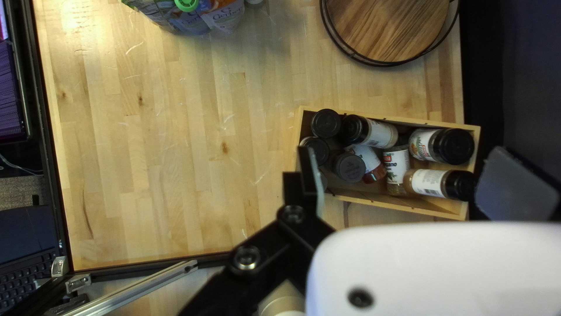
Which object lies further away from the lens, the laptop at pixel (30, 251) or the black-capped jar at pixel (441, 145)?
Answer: the laptop
